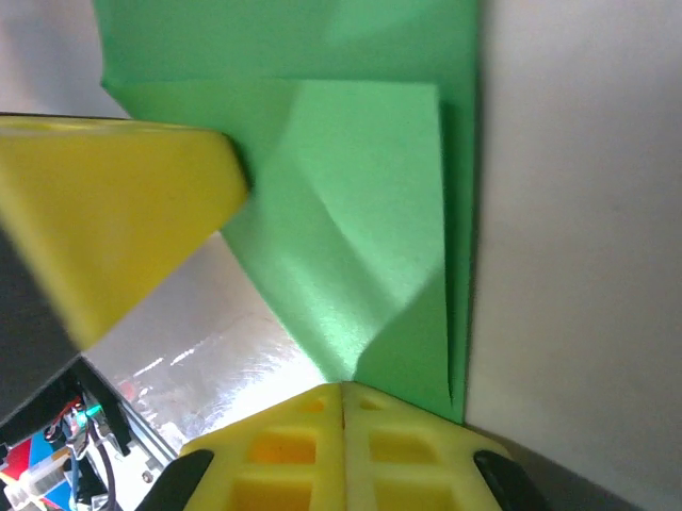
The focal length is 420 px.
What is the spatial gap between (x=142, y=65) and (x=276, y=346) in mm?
74

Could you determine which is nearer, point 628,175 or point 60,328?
point 628,175

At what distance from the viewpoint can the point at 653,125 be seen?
39mm

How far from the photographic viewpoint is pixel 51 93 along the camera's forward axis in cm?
14.3

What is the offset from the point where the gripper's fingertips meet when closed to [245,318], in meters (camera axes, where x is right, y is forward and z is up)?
(-0.026, 0.019, 0.017)

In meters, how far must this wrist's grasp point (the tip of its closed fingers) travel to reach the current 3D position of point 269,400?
0.038

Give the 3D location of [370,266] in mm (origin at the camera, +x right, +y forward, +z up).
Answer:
(5, 71, -2)

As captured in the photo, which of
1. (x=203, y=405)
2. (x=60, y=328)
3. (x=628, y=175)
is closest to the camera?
(x=628, y=175)

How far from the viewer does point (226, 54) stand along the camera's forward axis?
2.94 inches

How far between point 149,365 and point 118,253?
0.509 feet

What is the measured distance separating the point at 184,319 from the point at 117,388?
18.7 cm

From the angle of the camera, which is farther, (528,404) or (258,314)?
(258,314)

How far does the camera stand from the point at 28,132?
0.200 ft

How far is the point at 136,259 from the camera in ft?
0.224

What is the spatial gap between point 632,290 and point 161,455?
31.0 cm

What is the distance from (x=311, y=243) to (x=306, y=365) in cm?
3.7

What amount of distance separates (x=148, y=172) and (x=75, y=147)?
0.43 inches

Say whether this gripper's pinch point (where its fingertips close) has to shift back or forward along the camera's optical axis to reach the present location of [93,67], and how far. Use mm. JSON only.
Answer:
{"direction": "forward", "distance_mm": 20}

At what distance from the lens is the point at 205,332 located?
0.447 feet

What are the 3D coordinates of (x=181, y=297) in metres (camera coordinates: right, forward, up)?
(-0.052, 0.138, -0.014)

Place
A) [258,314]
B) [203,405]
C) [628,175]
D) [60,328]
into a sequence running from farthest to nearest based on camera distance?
1. [203,405]
2. [258,314]
3. [60,328]
4. [628,175]

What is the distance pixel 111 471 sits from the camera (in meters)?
0.416

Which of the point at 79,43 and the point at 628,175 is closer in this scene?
the point at 628,175

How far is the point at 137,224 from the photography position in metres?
0.068

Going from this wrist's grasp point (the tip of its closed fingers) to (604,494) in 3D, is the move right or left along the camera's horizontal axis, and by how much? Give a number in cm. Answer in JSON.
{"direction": "right", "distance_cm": 3.6}

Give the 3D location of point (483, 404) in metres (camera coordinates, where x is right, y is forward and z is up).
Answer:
(0.023, 0.067, -0.024)

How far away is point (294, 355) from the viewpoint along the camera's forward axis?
103mm
